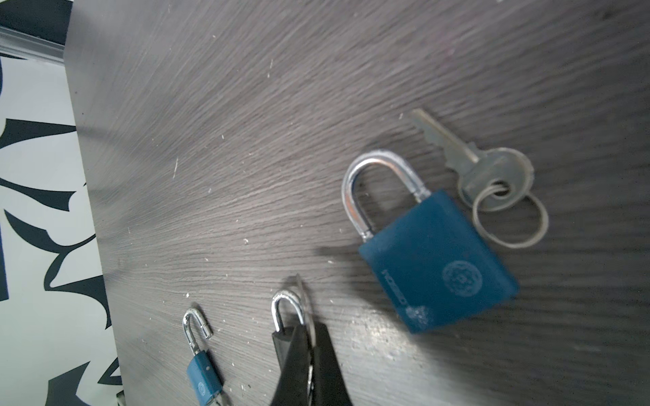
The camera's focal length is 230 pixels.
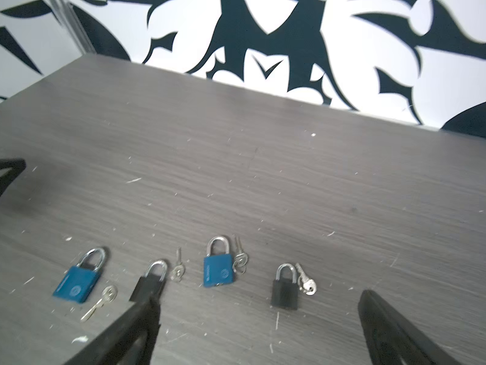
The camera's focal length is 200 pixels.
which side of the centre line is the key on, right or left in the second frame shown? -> Left
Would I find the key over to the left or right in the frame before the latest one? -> Right
